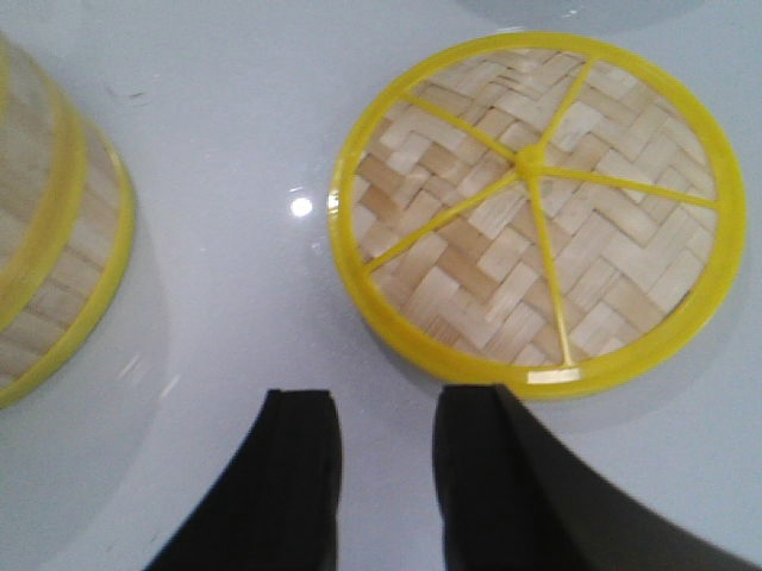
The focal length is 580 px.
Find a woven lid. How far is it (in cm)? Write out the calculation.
Location: (538, 193)
Opposite edges: (336, 171), (740, 256)
Size in pixels = sqrt((740 - 336)^2 + (256 - 171)^2) = 413 px
Physical size ≈ 21.6 cm
Distance from the camera = focal length * physical size / size in pixels = 580 * 21.6 / 413 = 30.3 cm
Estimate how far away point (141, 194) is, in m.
0.380
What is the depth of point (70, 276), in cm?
31.8
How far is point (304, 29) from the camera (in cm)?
41.6
